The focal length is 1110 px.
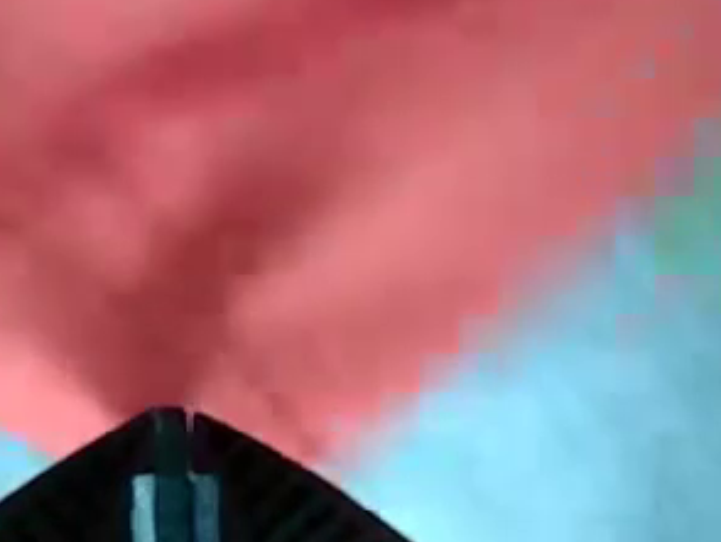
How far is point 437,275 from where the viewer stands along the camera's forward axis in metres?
0.163

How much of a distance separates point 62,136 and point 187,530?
0.049 m

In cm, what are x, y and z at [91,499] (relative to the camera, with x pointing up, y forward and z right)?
(-2.4, 11.3, -2.8)

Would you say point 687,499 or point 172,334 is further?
point 687,499

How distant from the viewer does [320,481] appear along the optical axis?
119 millimetres

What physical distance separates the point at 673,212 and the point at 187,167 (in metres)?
0.074

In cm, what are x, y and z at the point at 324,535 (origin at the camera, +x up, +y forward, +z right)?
(-2.6, 10.9, -0.3)

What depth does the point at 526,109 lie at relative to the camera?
151mm

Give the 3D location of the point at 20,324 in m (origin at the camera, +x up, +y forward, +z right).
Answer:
(-0.007, 0.146, -0.045)

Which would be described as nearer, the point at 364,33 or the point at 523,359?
the point at 364,33

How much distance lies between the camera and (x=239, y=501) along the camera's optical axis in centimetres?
11.6

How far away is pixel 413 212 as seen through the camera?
0.155 metres

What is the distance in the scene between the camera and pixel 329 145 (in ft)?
0.474

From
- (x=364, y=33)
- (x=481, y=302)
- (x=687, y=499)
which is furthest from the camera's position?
(x=687, y=499)

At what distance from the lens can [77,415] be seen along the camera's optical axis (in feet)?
0.518

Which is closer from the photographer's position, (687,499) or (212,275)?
(212,275)

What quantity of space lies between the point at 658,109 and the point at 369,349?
5.2 centimetres

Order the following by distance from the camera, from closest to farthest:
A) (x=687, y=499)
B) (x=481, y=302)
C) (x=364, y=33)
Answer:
1. (x=364, y=33)
2. (x=481, y=302)
3. (x=687, y=499)

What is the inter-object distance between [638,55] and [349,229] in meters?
0.044

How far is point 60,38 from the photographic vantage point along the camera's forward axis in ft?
0.407

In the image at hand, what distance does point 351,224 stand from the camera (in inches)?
6.02

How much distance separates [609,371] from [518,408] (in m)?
0.016

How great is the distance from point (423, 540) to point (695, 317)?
0.192ft
